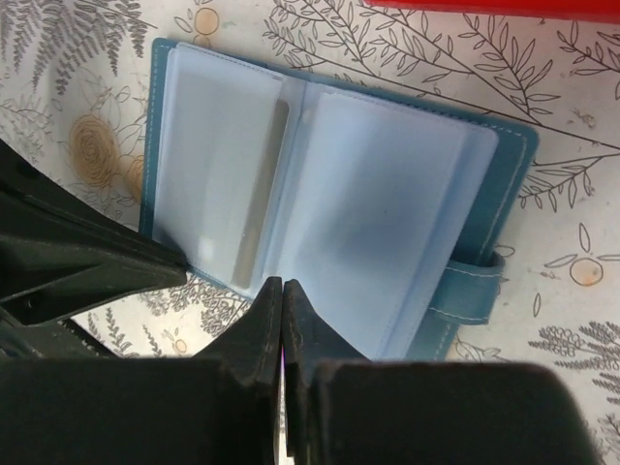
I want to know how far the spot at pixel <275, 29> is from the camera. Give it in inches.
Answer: Around 6.5in.
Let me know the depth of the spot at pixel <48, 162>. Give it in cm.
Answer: Close to 23.8cm.
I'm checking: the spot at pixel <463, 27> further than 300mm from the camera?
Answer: No
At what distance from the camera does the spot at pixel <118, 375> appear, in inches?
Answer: Somewhere near 1.3in.
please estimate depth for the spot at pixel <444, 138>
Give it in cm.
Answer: Depth: 13.7cm.
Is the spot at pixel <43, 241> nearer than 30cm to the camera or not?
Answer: Yes
